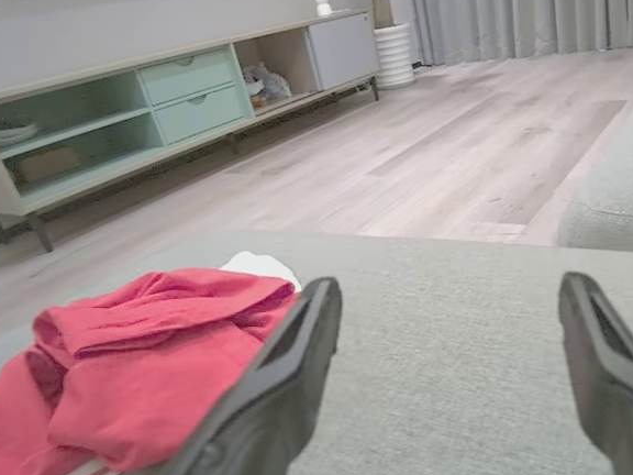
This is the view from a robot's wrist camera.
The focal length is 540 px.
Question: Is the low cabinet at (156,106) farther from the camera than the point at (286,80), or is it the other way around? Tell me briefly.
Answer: The point at (286,80), it's more distant.

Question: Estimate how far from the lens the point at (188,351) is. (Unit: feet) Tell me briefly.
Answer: Close to 1.1 ft.

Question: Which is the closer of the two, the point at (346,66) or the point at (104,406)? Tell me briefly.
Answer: That's the point at (104,406).

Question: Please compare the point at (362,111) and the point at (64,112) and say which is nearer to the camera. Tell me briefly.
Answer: The closer one is the point at (64,112).

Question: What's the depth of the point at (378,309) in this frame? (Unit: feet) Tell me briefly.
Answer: Estimated at 1.2 ft.

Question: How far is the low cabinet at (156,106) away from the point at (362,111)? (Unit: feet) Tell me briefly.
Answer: It comes to 3.7 ft.

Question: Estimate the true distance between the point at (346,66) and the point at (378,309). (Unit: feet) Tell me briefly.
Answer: approx 8.9 ft

